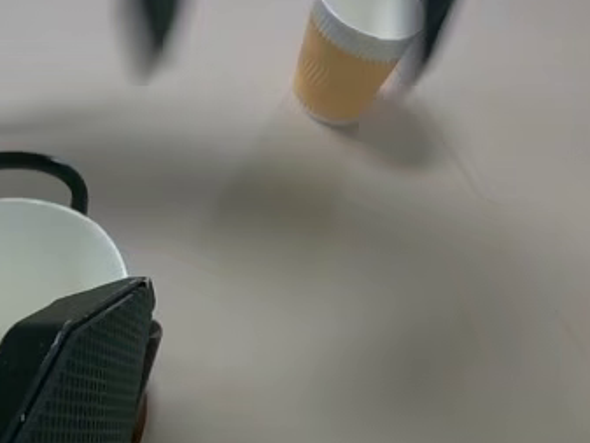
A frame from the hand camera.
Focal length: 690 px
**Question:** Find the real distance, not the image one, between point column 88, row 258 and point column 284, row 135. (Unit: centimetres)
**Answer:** 21.7 centimetres.

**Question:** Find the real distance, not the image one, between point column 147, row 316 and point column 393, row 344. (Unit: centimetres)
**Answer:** 28.9 centimetres.

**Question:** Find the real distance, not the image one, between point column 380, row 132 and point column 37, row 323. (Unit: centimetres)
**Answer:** 41.2 centimetres.

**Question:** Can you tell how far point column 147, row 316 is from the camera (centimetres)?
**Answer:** 10.5 centimetres.

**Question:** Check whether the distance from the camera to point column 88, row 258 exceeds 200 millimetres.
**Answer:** Yes.

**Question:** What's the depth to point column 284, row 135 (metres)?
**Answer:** 0.446 metres.

